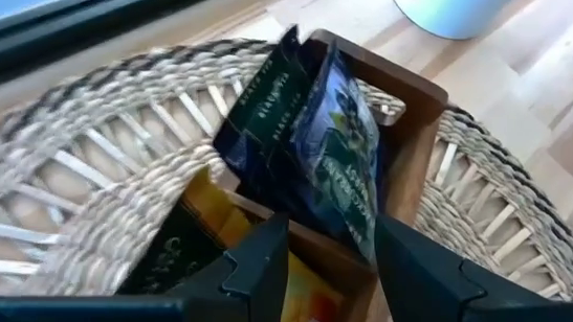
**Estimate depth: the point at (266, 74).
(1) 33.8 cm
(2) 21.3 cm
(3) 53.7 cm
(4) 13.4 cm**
(4) 13.4 cm

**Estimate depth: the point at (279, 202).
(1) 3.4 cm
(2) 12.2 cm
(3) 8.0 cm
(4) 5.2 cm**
(2) 12.2 cm

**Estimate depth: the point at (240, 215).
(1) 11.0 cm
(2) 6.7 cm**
(1) 11.0 cm

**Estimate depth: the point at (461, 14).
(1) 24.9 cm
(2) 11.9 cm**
(1) 24.9 cm

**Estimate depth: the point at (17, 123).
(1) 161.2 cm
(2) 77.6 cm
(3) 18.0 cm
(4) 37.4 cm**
(3) 18.0 cm

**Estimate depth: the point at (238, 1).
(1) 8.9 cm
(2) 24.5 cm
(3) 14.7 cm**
(2) 24.5 cm

